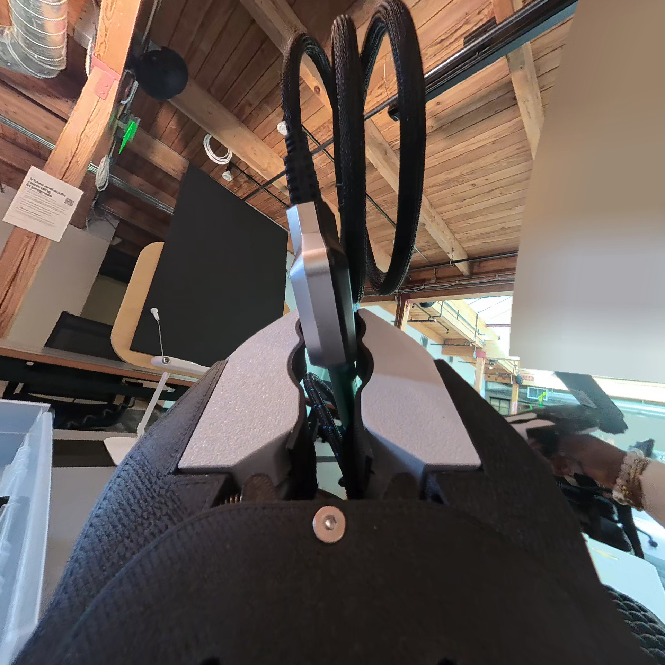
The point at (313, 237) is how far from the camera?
roughly 8.4 cm

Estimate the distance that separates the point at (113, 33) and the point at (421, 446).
roughly 317.3 cm

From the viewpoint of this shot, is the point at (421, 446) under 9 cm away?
yes

